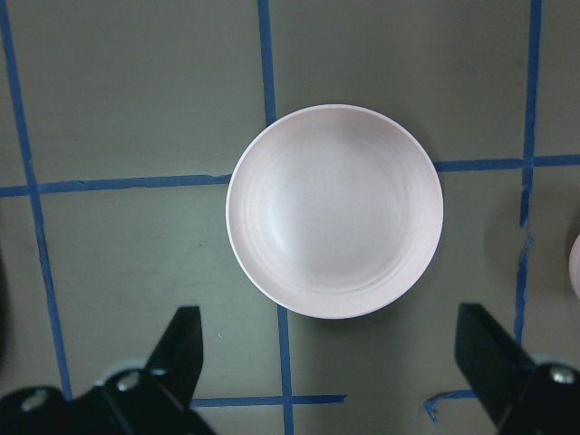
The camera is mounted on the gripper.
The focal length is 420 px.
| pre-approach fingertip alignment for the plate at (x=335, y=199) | 2.0 cm right, 0.2 cm up |
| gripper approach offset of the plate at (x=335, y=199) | 25.7 cm |
